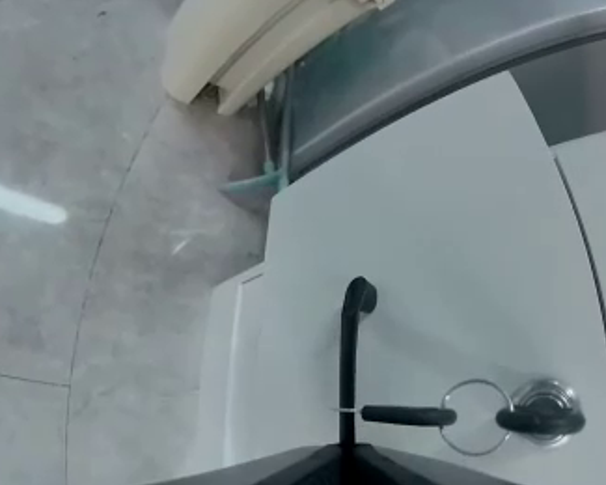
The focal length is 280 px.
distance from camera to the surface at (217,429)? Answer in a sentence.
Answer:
The distance from the camera to the surface at (217,429) is 31.0cm.
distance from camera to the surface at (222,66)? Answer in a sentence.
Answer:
The distance from the camera to the surface at (222,66) is 49.3cm.
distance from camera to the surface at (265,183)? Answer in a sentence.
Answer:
The distance from the camera to the surface at (265,183) is 52.4cm.
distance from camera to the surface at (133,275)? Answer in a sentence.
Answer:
The distance from the camera to the surface at (133,275) is 37.7cm.
